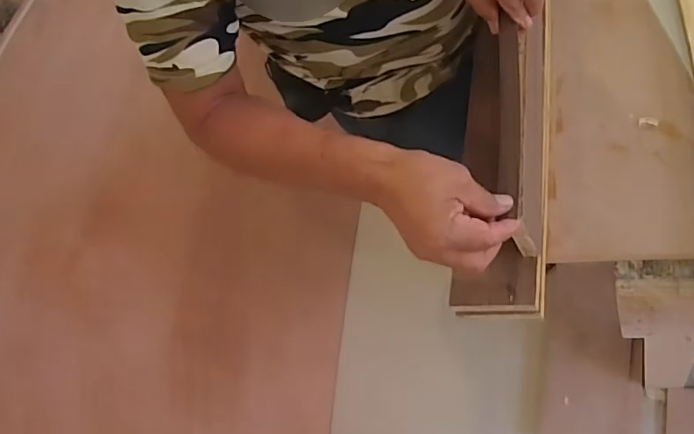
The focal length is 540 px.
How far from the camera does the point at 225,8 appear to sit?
0.533 metres

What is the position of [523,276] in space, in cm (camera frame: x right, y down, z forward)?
(18.3, 6.0, 54.0)

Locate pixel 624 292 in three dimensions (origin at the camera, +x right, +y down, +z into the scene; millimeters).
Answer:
(304, 77, 539)

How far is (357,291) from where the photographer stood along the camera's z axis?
1.777 metres

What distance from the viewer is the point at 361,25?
2.136 ft

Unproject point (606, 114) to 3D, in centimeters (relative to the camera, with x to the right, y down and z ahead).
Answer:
(31.8, -14.2, 62.9)

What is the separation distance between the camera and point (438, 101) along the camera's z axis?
2.736ft

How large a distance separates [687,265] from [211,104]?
0.545m

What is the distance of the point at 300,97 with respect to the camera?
2.853ft

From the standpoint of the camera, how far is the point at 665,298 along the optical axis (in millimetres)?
512

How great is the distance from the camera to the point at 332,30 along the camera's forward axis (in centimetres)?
65.6

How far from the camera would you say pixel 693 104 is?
0.570 m

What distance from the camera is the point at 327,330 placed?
1.667 metres
